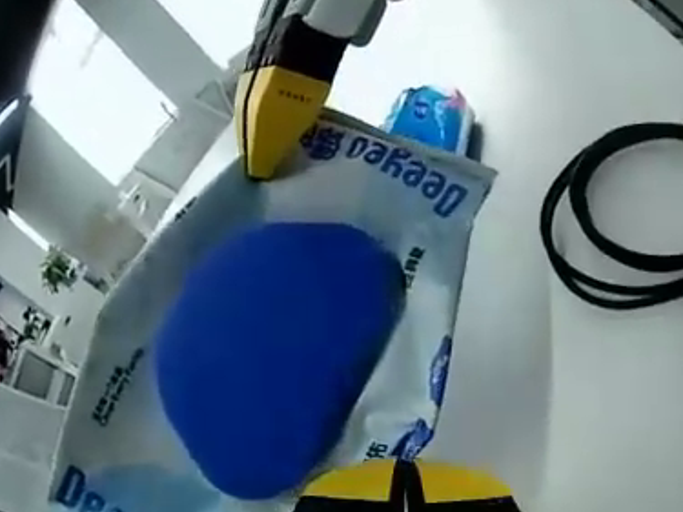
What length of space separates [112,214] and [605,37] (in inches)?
109.72

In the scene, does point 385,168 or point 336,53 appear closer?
point 336,53

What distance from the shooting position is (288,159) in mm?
152

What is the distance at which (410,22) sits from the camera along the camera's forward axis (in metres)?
0.740

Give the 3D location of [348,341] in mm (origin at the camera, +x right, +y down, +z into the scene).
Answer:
(2, 30, 136)

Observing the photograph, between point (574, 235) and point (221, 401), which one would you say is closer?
point (221, 401)

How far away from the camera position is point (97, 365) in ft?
0.426

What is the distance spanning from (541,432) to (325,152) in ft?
0.520

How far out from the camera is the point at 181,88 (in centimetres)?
273.1

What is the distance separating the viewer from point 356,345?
13.6cm

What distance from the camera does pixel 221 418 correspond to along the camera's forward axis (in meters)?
0.128

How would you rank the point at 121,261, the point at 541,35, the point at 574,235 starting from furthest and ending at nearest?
1. the point at 121,261
2. the point at 541,35
3. the point at 574,235

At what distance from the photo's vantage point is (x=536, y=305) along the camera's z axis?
0.191m

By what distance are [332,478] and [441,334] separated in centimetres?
7.0

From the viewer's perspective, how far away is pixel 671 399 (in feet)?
0.375

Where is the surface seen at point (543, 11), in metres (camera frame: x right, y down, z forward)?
(0.263, -0.356, 0.413)

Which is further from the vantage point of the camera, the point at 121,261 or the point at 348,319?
the point at 121,261

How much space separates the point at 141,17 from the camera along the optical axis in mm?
2209

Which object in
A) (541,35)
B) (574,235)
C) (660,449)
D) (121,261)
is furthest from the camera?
(121,261)

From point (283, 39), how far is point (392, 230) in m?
0.084

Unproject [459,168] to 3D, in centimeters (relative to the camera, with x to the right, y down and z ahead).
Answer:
(4.7, -3.6, 15.0)

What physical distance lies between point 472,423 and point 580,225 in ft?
0.419

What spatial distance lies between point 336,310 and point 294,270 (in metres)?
0.021
